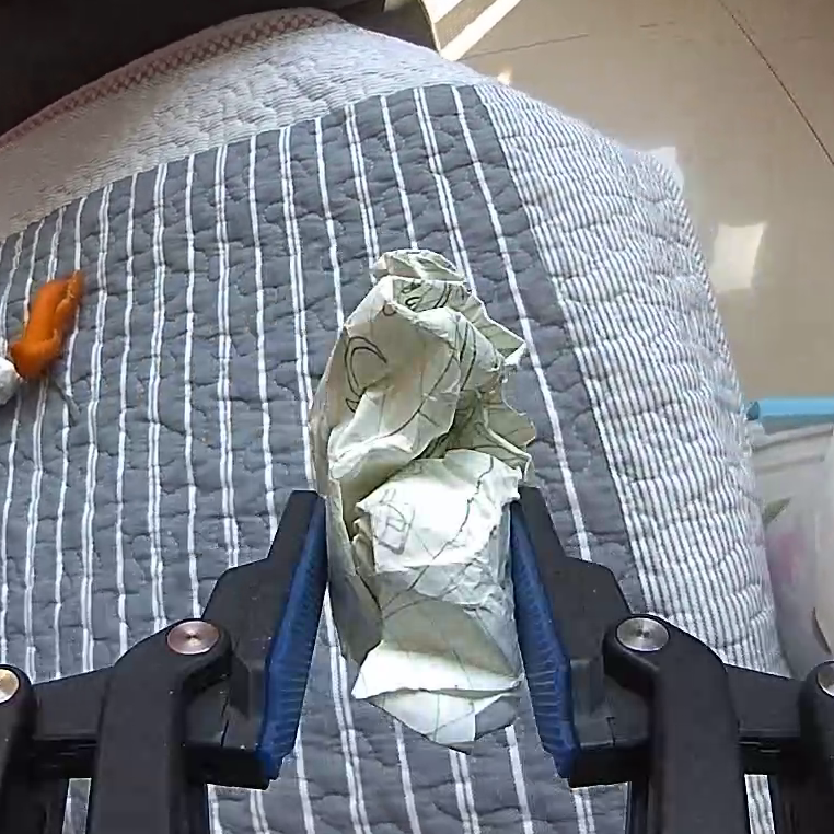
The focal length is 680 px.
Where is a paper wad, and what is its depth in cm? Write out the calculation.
Position in the image: (425, 500)
Endpoints: (322, 494), (511, 503)
Size in pixels = sqrt((511 - 322)**2 + (503 - 494)**2) = 189 px
Real size ~ 3.3 cm
Distance from the camera = focal length * real size / size in pixels = 680 * 3.3 / 189 = 11.9 cm
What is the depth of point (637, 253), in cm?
31.3
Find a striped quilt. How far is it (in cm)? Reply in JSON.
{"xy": [215, 270], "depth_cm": 36.9}
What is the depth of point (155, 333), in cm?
35.8
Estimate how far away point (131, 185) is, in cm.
41.0
